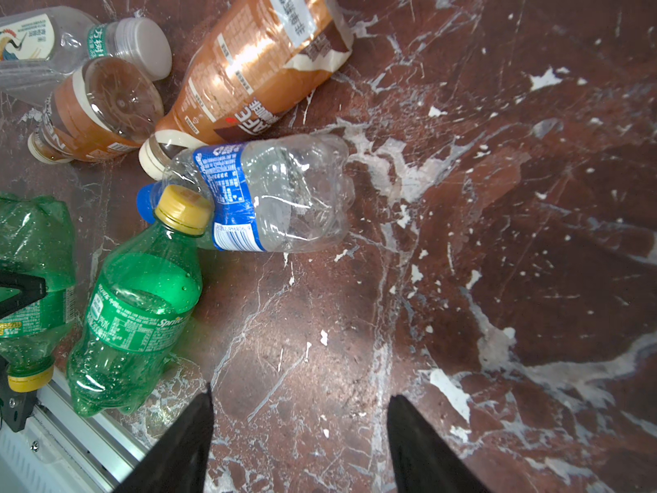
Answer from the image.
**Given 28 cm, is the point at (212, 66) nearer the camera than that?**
Yep

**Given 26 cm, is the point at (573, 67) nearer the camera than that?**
Yep

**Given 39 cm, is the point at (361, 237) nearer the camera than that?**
Yep

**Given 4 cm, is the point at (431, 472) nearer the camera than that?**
Nope

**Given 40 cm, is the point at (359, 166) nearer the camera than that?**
Yep

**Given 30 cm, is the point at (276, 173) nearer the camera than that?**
Yep

